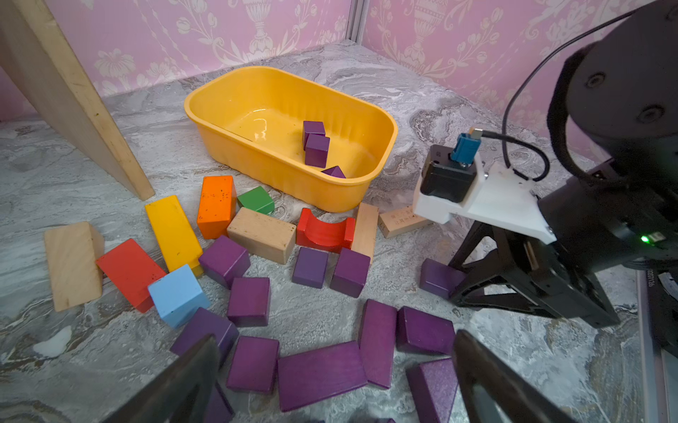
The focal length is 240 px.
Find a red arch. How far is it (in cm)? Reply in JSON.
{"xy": [321, 235], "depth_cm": 25.6}
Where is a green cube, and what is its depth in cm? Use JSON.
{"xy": [255, 200], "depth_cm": 26.8}
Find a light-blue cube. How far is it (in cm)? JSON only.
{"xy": [177, 294], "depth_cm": 18.3}
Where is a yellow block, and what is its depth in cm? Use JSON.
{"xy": [175, 235], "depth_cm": 22.7}
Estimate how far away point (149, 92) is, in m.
0.384
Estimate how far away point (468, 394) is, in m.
0.085
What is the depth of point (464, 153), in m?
0.161
